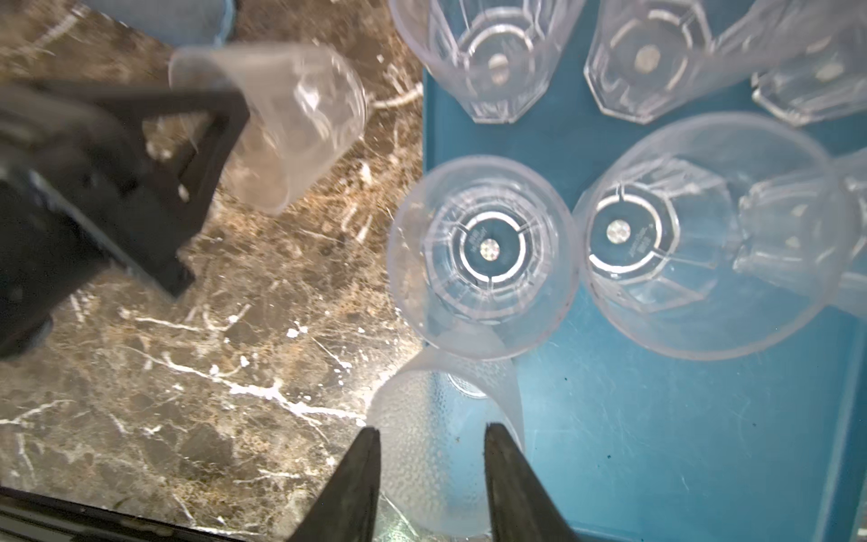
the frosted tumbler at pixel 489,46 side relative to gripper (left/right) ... right
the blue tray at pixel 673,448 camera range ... 20.7 centimeters
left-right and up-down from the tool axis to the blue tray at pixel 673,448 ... 16.4 centimeters right, 10.7 centimeters down
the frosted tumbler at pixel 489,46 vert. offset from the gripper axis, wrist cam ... 12.1 centimeters up
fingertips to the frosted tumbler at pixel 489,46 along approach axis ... 17.5 centimeters
